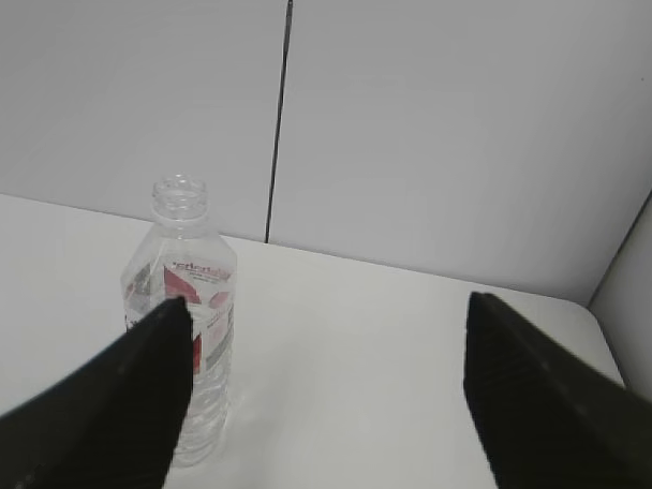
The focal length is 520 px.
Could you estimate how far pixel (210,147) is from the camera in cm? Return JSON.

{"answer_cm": 56.1}

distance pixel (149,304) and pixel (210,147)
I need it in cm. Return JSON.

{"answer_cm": 28.9}

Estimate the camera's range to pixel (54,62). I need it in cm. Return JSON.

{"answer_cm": 52.6}

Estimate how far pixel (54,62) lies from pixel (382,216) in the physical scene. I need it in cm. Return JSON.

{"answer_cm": 37.2}

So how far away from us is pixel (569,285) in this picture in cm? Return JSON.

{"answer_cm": 62.2}

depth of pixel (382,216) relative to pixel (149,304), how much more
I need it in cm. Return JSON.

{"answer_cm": 28.2}

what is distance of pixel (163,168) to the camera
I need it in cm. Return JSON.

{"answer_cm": 58.6}

